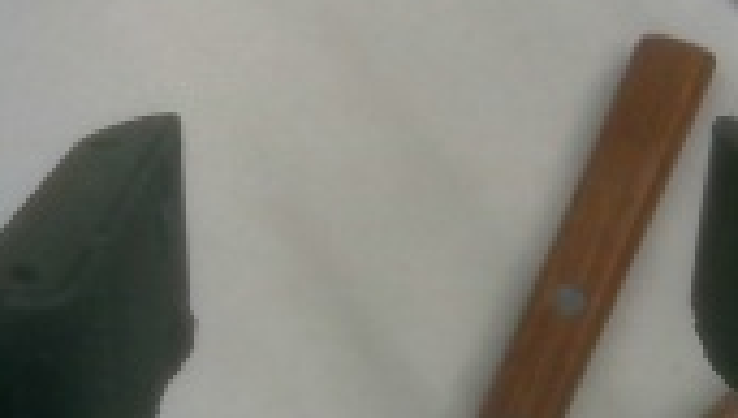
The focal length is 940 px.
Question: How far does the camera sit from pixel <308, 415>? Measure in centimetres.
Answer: It's 17.7 cm away.

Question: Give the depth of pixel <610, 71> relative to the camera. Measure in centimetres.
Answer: I'd estimate 20.1 cm.

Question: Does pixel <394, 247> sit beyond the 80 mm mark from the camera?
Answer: Yep

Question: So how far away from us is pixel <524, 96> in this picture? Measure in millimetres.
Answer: I'd estimate 198 mm.

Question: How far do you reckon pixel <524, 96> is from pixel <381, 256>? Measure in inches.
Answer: Around 1.8 in, point to point.

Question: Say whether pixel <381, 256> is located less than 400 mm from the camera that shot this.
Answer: Yep

